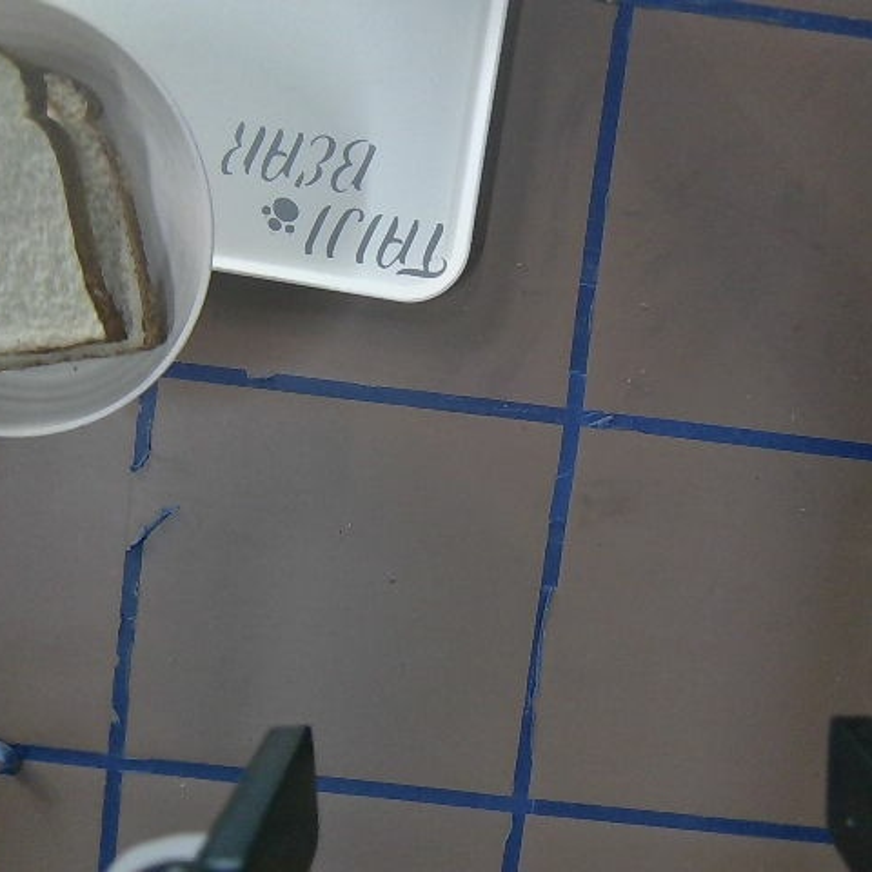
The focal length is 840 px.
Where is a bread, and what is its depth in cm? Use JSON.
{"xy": [9, 264], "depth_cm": 33.5}
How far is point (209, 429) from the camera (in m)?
0.483
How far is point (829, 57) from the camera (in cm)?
47.3
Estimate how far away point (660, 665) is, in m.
0.504
